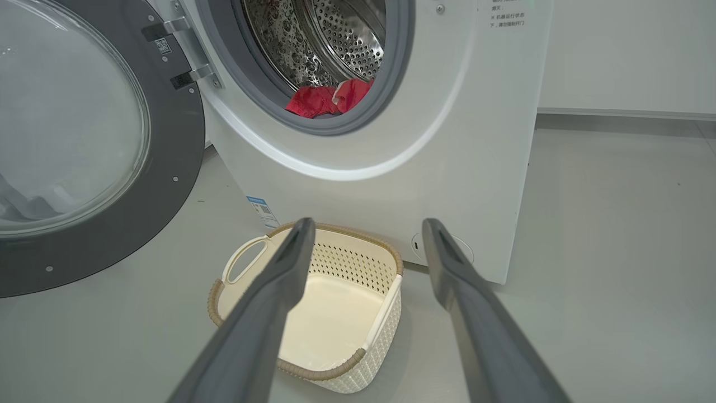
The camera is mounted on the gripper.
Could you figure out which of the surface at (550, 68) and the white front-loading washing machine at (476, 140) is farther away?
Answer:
the surface at (550, 68)
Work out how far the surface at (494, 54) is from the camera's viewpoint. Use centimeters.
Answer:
22.5 centimeters
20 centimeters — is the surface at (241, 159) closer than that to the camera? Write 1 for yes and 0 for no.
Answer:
0
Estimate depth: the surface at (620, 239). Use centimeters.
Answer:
43.3 centimeters
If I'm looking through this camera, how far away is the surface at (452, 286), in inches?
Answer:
2.9 inches
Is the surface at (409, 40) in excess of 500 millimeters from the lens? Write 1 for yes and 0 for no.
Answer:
0
